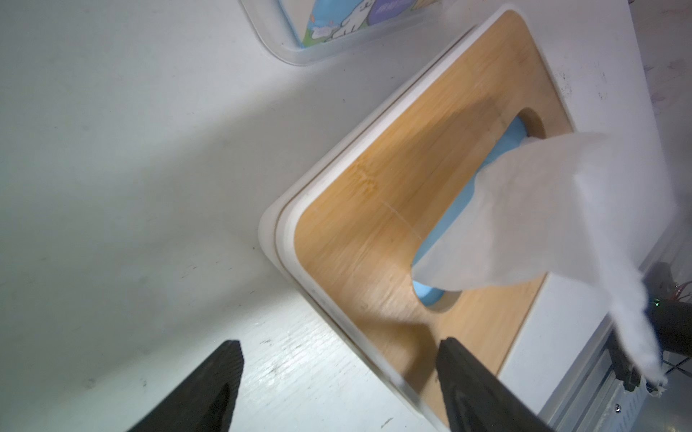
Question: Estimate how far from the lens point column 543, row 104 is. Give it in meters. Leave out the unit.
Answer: 0.137

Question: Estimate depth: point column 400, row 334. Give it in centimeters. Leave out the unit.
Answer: 8.8

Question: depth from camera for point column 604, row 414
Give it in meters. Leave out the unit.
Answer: 0.290

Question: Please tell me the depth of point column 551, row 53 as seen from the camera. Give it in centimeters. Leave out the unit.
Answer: 28.3

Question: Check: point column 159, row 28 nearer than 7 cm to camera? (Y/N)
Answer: N

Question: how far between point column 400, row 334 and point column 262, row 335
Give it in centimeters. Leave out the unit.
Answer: 8.9

